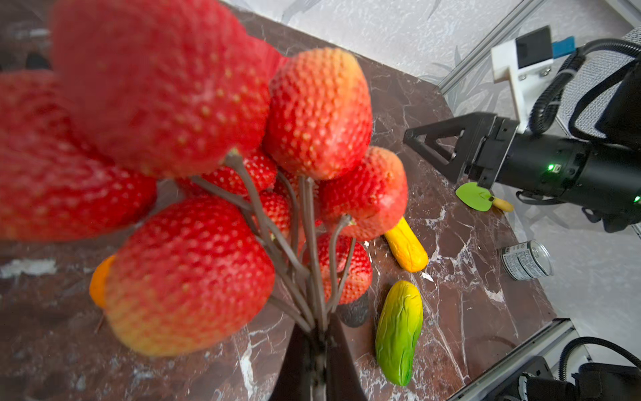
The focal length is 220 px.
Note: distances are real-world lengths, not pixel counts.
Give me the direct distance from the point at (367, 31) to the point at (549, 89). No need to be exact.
About 20 in
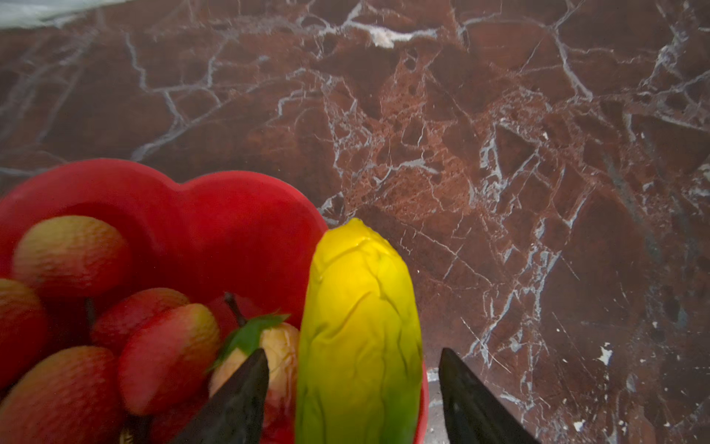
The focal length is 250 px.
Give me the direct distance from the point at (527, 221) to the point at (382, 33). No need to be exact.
About 8 in
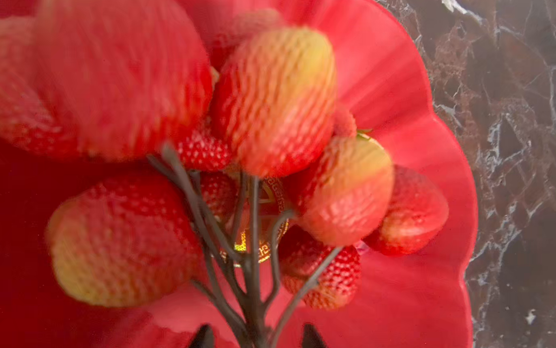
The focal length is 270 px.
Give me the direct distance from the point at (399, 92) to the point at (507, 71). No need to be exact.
About 9 in
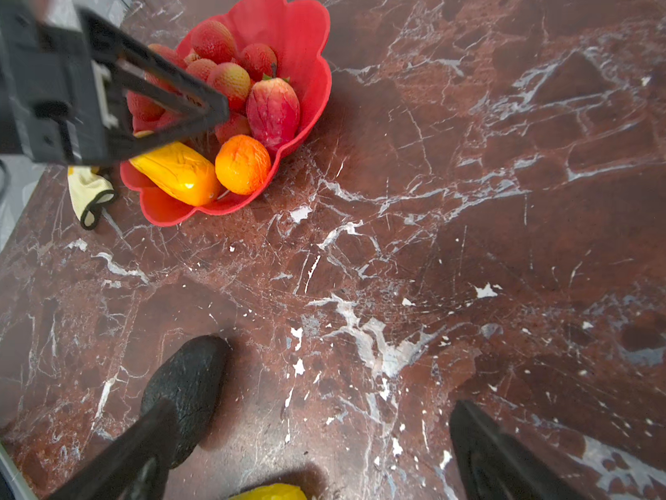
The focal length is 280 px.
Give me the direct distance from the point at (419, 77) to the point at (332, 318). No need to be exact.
About 8 in
